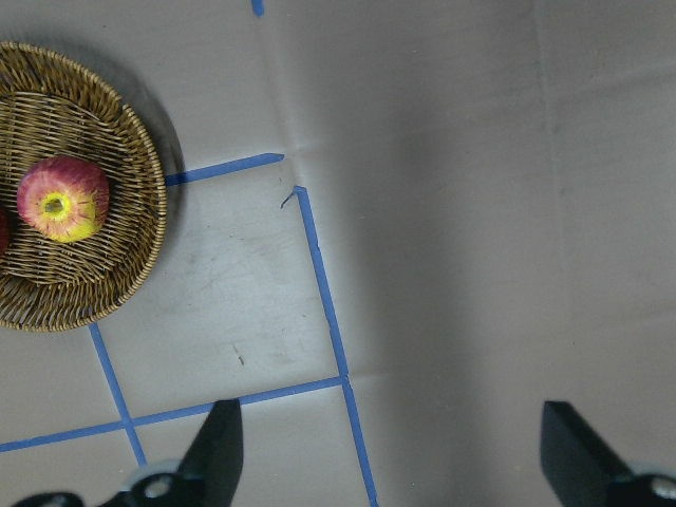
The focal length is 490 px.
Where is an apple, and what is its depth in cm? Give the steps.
Pixel: (61, 194)
Edge pixels: (51, 238), (75, 157)
Apparent size = √((75 − 51)² + (238 − 157)²) = 84 px
Actual size ≈ 7.0 cm
Depth = focal length × actual size / apparent size = 490 × 7.0 / 84 = 40.8 cm
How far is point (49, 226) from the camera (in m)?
0.40
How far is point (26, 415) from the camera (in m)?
0.51
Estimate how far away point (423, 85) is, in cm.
44.1
